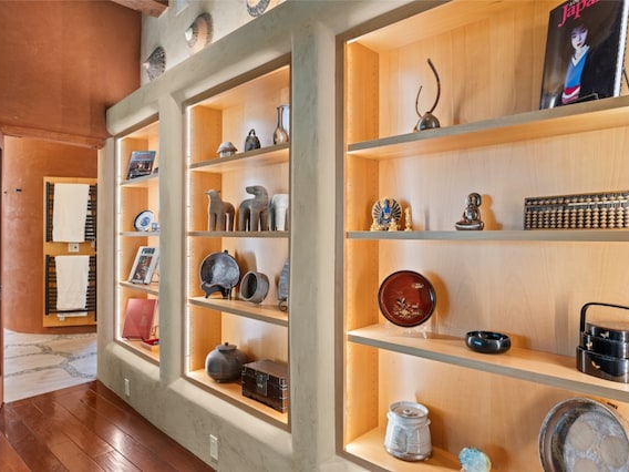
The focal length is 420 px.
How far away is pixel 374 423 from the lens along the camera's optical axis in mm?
2012

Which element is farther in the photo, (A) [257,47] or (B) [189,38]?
(B) [189,38]

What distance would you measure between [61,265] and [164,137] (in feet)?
13.2

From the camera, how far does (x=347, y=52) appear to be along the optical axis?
1893mm

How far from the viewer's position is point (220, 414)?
2.33 metres

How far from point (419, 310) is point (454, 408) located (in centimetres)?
45

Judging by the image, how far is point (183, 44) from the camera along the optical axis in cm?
334

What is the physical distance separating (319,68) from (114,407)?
2.94 meters

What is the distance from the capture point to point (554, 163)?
5.08ft

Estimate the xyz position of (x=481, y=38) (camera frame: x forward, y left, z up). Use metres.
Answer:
(1.72, -0.69, 0.81)

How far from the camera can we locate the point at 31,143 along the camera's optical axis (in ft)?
18.8

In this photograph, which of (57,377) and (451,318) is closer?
(451,318)

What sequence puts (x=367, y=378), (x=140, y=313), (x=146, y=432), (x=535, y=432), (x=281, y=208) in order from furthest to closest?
(x=140, y=313), (x=146, y=432), (x=281, y=208), (x=367, y=378), (x=535, y=432)

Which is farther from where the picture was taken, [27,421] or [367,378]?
[27,421]

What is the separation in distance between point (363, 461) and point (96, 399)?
8.48 feet

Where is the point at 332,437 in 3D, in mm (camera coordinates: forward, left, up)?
(1860, -81, -897)

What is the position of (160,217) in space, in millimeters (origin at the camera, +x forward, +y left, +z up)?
(2826, 1054, 125)

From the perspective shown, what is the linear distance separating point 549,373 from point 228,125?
241 cm

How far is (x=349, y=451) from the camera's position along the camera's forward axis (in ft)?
5.96

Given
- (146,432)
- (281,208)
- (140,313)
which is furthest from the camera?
(140,313)

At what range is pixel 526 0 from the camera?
1.59 m

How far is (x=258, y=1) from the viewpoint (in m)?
2.59

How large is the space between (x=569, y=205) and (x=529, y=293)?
1.28ft
